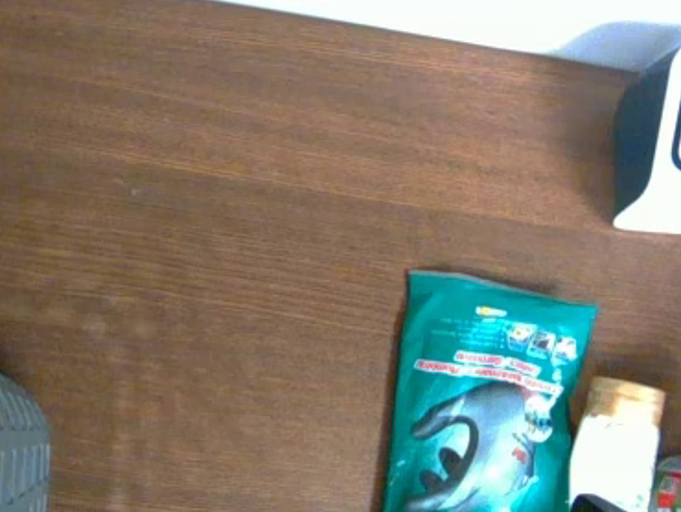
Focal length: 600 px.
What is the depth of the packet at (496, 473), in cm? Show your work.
Real size ≈ 12.5 cm
Edges: (391, 460), (566, 482)
Size in the image = √((566 − 391)² + (482 − 460)²) = 176 px
Depth = focal length × real size ÷ size in the image = 600 × 12.5 ÷ 176 = 42.6 cm
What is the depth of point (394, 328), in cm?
45.4
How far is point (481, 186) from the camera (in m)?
0.478
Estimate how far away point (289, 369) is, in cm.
44.3
